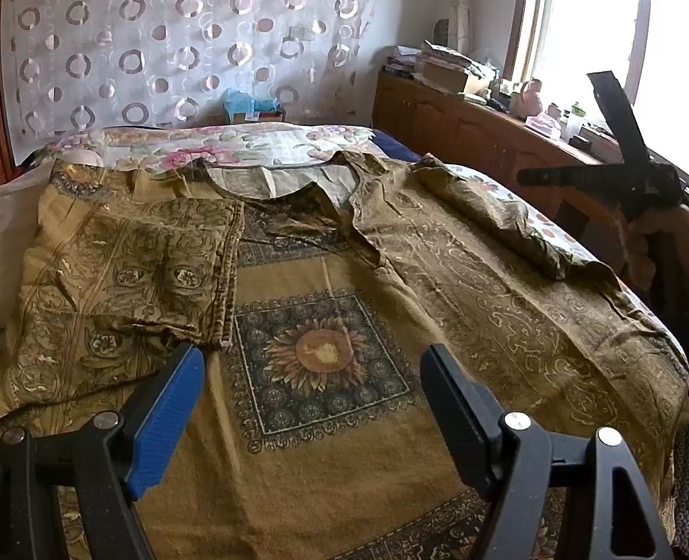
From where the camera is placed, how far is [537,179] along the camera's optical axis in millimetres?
298

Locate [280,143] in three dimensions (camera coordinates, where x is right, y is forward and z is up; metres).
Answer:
(-0.228, 1.207, 0.497)

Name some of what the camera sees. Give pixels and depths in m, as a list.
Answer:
- brown shirt [320,352]: 0.199 m
- curtain [183,20]: 1.347 m

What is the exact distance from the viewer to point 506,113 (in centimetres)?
156.2

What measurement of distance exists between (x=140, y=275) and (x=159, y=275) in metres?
0.015

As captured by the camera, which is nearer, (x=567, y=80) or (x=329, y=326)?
(x=329, y=326)

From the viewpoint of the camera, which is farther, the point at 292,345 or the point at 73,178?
the point at 73,178

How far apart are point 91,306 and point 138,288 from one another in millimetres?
34

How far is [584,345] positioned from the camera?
23.4cm

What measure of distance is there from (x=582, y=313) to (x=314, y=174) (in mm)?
325

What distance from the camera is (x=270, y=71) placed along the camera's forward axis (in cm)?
176.6

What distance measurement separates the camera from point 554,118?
137.9 centimetres

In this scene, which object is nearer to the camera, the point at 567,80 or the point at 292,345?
the point at 292,345

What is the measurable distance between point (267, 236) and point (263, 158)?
0.913m

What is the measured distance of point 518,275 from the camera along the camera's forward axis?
29.7cm

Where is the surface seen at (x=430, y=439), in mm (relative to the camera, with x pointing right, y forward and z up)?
(45, 166, -82)

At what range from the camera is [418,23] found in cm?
191.0

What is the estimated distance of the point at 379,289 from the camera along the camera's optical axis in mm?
247
